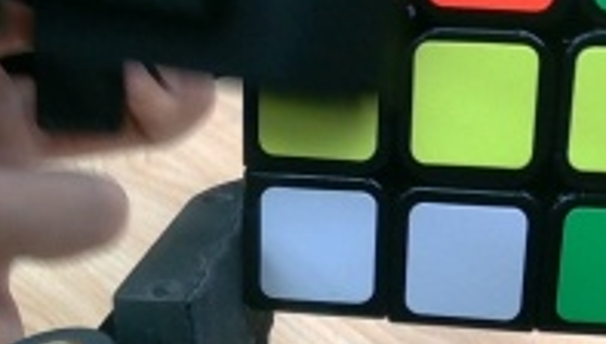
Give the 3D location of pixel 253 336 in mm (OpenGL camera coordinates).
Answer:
(-6, -23, -93)

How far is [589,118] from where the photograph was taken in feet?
0.247

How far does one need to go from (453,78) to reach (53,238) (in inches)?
3.75

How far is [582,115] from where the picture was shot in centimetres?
7.5

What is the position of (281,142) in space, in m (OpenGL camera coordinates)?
(-0.002, 0.004, -0.083)

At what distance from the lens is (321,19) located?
2.63 inches

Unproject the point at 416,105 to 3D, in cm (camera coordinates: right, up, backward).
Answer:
(1.4, 0.8, -7.9)

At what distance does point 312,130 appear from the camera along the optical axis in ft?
0.269

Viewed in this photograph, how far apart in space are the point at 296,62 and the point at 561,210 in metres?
0.037

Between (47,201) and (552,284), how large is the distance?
100mm

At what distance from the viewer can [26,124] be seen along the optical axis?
15.6cm

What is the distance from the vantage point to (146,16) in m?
0.070

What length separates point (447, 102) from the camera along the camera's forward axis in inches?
3.08

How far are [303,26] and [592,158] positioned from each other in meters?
0.038

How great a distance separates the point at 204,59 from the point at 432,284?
0.126 feet

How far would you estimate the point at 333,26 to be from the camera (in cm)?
6.8

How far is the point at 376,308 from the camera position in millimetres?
85

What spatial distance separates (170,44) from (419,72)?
0.028 m
